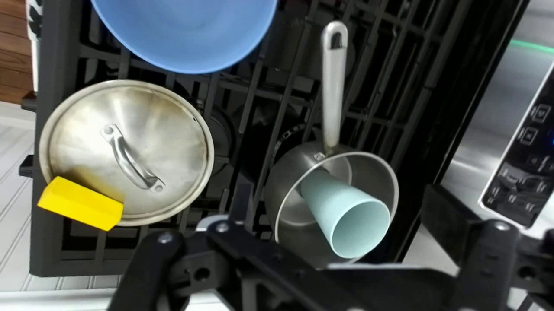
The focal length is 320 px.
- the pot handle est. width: 0.024 metres
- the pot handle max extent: 0.147 metres
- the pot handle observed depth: 0.344 metres
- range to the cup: 0.407 metres
